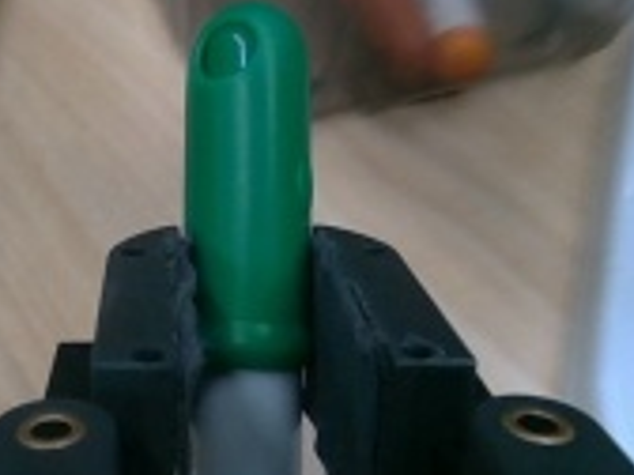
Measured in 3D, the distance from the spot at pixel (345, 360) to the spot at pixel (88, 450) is 1.2 inches.
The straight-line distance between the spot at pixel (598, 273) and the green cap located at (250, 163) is 4.7 inches.
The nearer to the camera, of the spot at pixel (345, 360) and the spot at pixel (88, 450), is the spot at pixel (88, 450).
